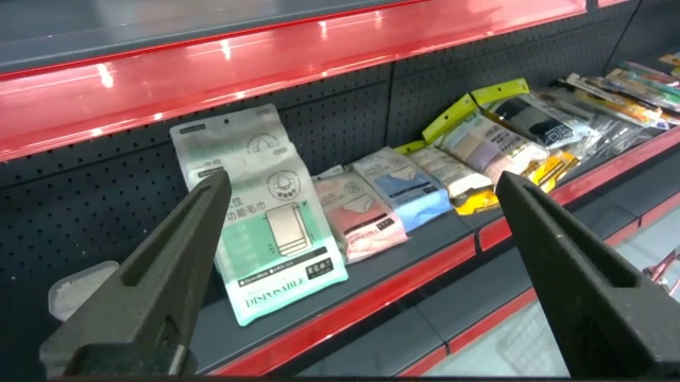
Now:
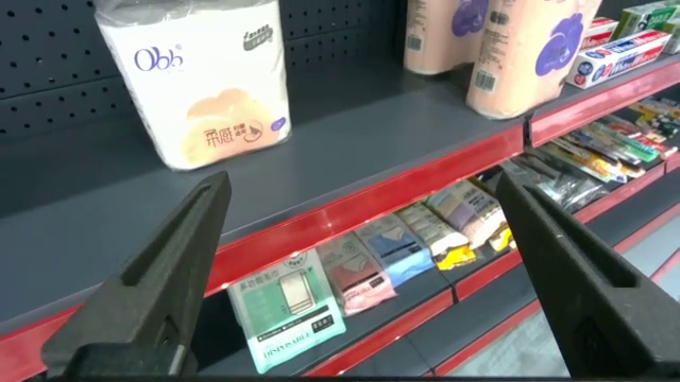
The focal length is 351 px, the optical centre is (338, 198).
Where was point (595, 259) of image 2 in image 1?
on the gripper
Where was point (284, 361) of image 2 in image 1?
[271, 311]
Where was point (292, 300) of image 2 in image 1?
[282, 239]
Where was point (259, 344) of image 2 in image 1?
[241, 289]
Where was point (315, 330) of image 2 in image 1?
[310, 276]
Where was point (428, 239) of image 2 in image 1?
[445, 179]
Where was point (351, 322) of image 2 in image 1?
[354, 269]
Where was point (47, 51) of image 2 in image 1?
out of view
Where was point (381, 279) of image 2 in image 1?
[391, 221]
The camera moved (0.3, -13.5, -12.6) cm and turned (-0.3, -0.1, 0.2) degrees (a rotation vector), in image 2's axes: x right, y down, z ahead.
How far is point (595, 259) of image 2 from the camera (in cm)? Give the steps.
In image 1: it moves with the camera, so can't triangulate
Depth by eye ≈ 8.8 cm
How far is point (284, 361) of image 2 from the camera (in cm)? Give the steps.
In image 1: (271, 311)
Lens distortion: small
Corrected for the turn = (271, 311) rotated by (0.3, 0.1, -0.2) degrees = (272, 309)
Disparity in y = 309 - 361 = -52 px
Pixels from centre = 309 - 198 = 111 px
Depth = (focal length × move down - pixels from centre × move ahead) / disparity = (351 × (-13.5) - 111 × (-12.6)) / (-52) = (-4738.5 - (-1398.6)) / (-52) = -3339.9 / (-52) = 64.2 cm
